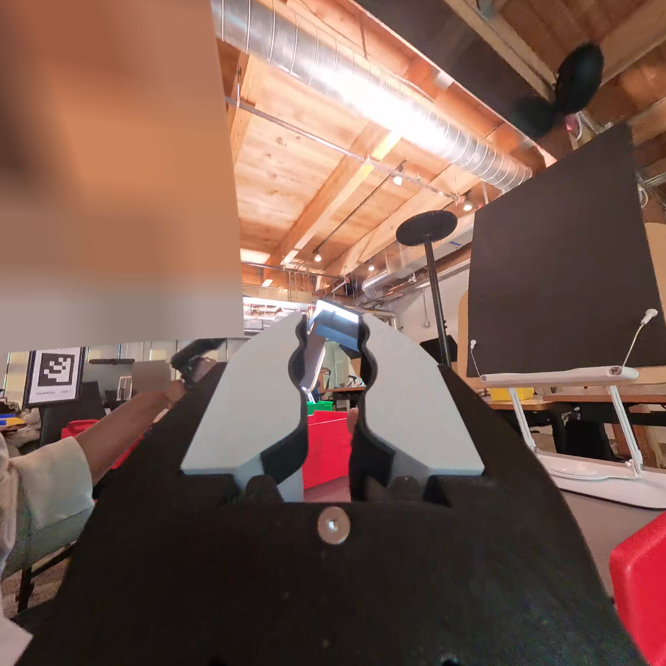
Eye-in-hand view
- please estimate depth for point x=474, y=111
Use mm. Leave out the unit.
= 2750
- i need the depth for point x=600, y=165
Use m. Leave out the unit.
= 0.488
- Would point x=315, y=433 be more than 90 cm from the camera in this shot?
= No.
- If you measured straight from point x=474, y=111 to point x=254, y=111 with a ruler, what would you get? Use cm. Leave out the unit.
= 215.5
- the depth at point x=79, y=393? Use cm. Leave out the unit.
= 139.0
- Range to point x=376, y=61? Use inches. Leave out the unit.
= 88.8
